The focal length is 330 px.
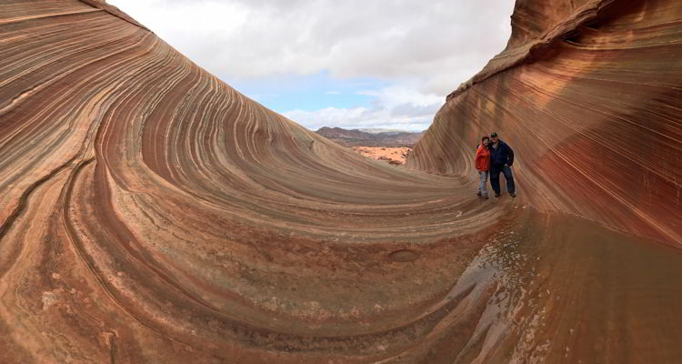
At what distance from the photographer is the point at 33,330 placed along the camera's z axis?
7.73 ft

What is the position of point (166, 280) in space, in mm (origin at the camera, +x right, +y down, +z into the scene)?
(-1641, 930, 3113)

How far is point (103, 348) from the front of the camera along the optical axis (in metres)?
2.35

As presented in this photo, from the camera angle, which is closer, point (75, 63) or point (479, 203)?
point (479, 203)

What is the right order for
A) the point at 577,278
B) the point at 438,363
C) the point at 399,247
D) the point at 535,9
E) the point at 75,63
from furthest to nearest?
the point at 535,9 → the point at 75,63 → the point at 399,247 → the point at 577,278 → the point at 438,363

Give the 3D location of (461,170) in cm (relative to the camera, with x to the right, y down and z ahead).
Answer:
(389, -37, 1066)

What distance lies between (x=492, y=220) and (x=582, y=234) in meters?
1.16

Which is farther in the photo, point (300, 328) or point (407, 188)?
point (407, 188)

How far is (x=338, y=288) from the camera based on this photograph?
338cm

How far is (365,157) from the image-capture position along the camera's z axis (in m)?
12.3

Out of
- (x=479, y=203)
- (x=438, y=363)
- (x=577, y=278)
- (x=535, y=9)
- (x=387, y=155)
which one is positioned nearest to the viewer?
(x=438, y=363)

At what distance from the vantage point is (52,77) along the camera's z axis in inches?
251

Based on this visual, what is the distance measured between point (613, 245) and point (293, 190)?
187 inches

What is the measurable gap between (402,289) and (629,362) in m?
1.76

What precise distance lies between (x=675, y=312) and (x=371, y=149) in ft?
134

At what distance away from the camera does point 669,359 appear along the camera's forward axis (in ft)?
6.95

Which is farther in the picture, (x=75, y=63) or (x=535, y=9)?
(x=535, y=9)

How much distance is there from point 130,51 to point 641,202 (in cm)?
1156

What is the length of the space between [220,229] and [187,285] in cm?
104

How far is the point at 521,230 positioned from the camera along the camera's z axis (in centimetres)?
445

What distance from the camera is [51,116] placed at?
565 cm

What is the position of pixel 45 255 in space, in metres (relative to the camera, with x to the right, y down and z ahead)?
(-2.71, 0.67, 3.04)

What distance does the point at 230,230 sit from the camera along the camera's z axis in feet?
13.5
